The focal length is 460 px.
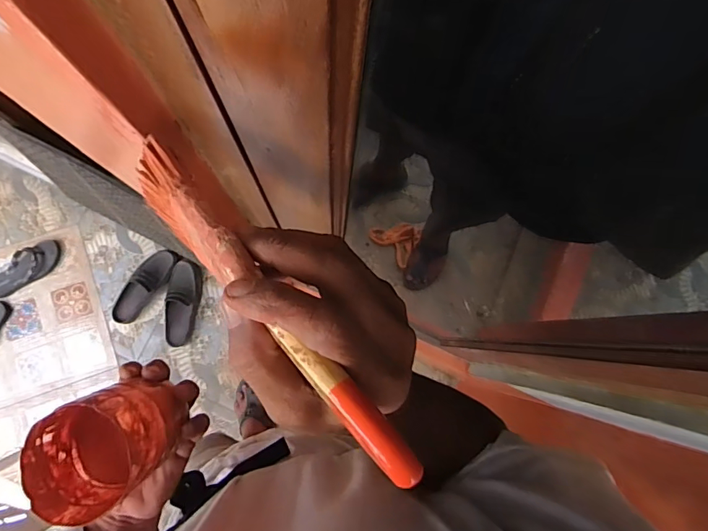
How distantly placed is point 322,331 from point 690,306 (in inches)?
69.29

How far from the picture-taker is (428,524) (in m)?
0.300

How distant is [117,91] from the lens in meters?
0.227

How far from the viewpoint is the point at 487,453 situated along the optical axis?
15.33 inches

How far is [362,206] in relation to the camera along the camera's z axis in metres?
1.471

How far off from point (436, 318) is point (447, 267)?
0.184 meters

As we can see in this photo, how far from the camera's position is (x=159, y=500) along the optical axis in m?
0.440

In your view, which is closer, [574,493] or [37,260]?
[574,493]

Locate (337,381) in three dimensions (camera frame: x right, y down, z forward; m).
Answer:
(-0.007, 0.049, 0.196)

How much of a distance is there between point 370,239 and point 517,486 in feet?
3.946

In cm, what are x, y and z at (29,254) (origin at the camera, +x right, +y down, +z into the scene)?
(-104.6, -3.7, 149.0)

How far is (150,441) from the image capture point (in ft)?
1.197

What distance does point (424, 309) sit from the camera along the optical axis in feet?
5.237

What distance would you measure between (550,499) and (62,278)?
1.605 m

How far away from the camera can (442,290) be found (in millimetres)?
1583

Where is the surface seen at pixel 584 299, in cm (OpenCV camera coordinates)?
(77.8, 11.4, 156.1)

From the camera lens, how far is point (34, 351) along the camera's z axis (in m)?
1.469

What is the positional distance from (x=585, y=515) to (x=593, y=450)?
439mm

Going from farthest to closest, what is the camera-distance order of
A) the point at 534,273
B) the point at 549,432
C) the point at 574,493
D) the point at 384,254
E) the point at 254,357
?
1. the point at 384,254
2. the point at 534,273
3. the point at 549,432
4. the point at 574,493
5. the point at 254,357

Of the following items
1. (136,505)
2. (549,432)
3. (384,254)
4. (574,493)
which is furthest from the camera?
(384,254)

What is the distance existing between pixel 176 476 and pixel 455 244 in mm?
1244

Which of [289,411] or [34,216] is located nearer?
[289,411]

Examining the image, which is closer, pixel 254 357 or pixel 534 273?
pixel 254 357
